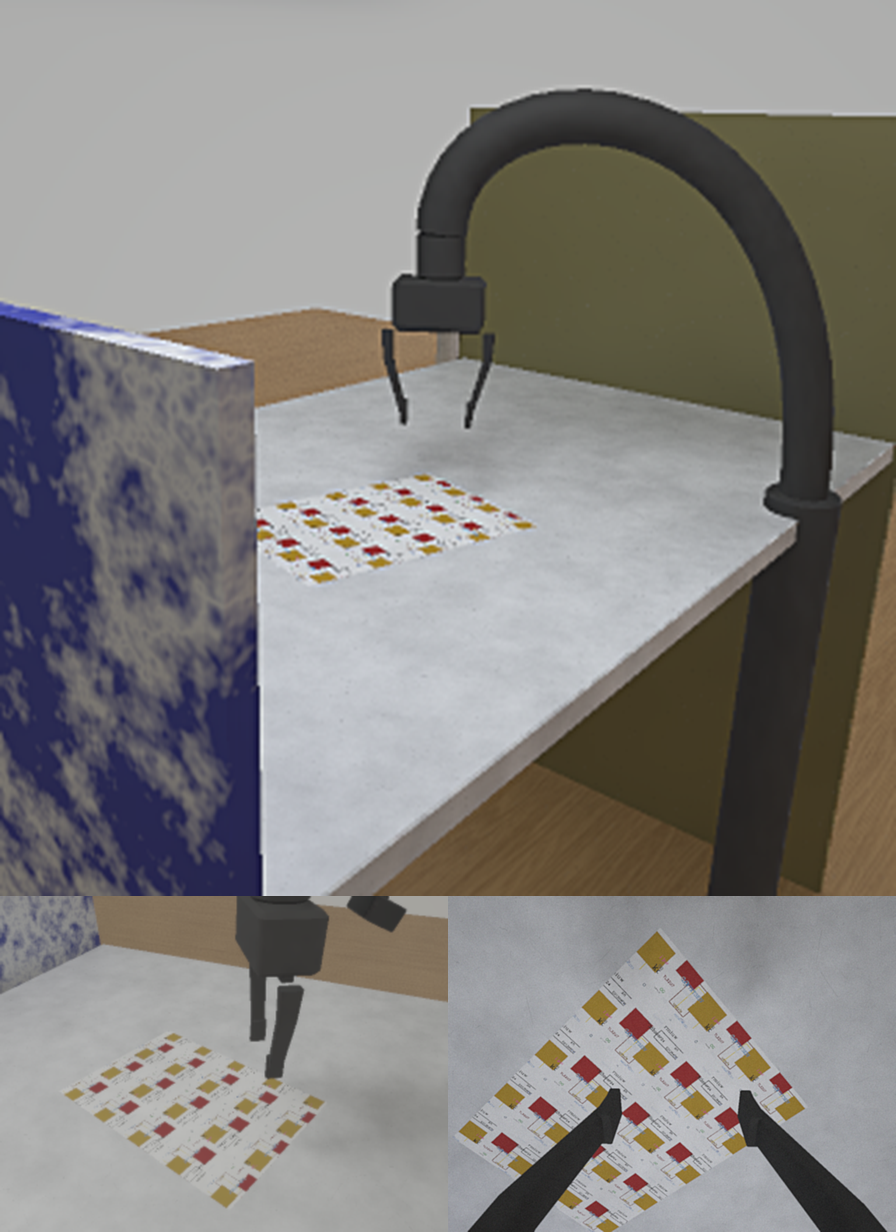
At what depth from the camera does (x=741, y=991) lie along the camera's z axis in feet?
0.77

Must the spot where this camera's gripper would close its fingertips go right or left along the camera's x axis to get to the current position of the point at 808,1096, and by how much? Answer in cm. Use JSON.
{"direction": "right", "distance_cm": 12.6}

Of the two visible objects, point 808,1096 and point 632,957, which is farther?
point 808,1096

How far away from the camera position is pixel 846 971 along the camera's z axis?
22.6cm

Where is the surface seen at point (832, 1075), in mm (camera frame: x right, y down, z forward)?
(147, 11, 264)

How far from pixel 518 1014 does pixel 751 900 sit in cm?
20.6

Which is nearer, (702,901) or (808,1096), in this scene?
(702,901)

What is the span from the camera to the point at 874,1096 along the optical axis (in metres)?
0.27

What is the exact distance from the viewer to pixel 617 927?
21.6cm

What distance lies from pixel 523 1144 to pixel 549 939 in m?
0.21

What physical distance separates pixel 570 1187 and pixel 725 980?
279 millimetres

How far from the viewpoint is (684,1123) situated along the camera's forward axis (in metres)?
0.29

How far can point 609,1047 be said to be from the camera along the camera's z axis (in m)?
0.26

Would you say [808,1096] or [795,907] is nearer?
[795,907]

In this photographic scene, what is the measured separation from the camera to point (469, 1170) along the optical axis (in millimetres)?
320

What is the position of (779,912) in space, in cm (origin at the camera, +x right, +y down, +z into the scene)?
(7.8, -11.1, 21.0)

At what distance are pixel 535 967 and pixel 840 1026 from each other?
0.26 meters

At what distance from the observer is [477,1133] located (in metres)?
0.30

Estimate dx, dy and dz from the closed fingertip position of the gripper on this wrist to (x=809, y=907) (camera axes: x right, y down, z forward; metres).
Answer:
(0.095, -0.136, 0.039)

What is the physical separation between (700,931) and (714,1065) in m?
0.11

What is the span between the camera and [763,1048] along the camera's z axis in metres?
0.25

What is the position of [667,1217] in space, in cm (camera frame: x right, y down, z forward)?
(-0.6, 18.5, 34.6)

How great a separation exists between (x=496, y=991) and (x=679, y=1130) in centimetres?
20.6

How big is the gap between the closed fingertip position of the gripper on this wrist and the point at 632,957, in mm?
124
